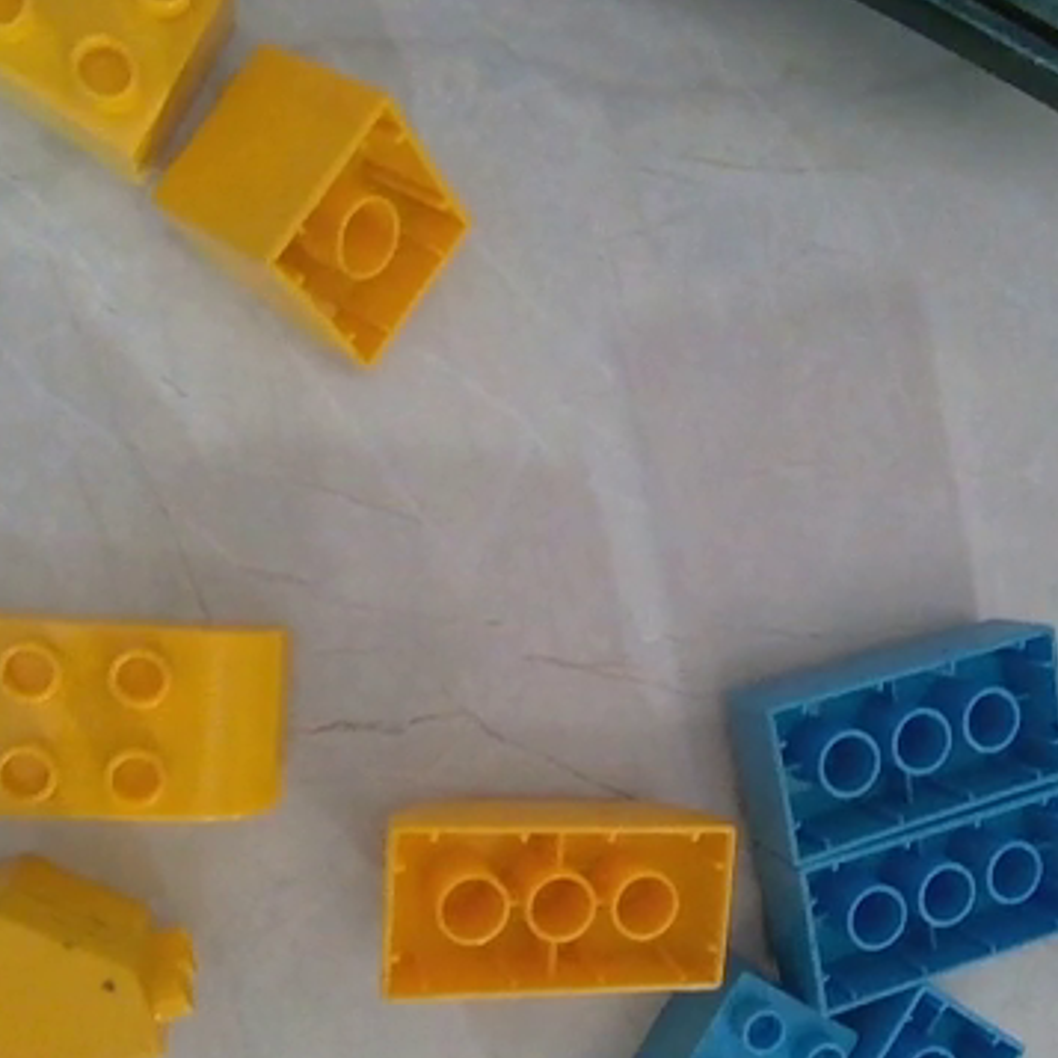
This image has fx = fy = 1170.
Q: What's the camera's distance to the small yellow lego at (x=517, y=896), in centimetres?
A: 21 centimetres from the camera.
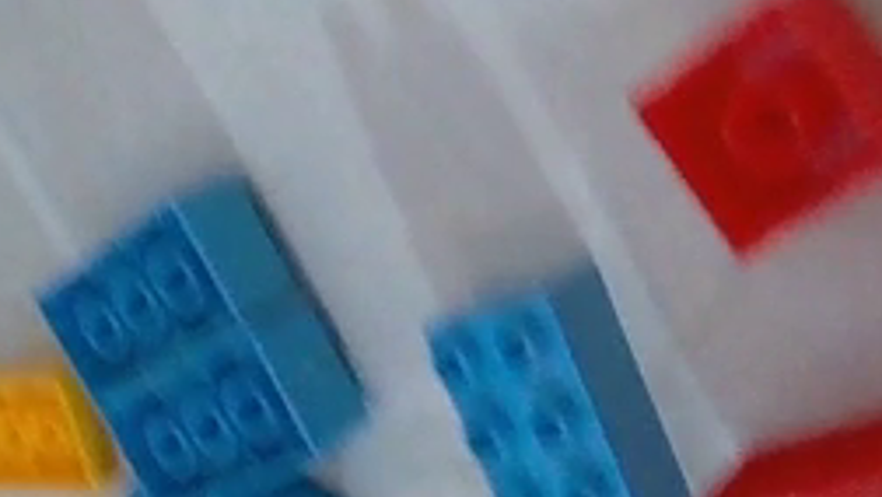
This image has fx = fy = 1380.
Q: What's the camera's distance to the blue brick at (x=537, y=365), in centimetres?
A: 25 centimetres from the camera.
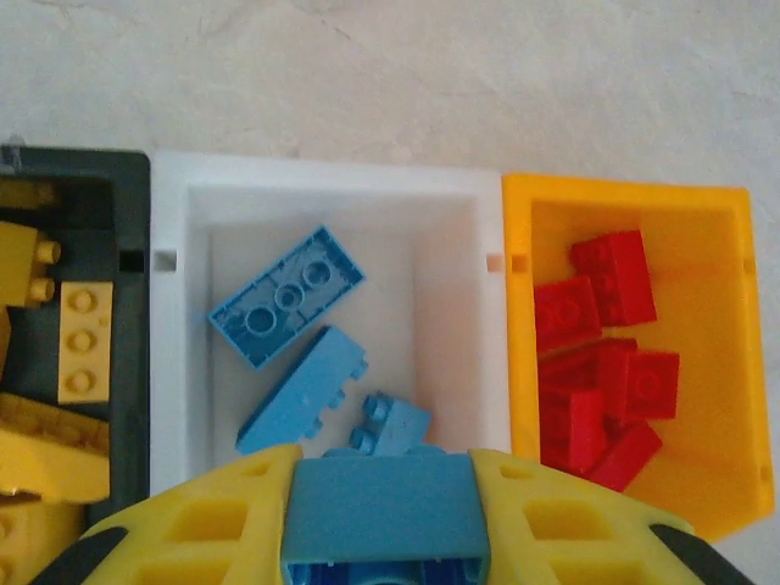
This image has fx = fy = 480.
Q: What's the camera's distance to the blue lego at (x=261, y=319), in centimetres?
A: 21 centimetres from the camera.
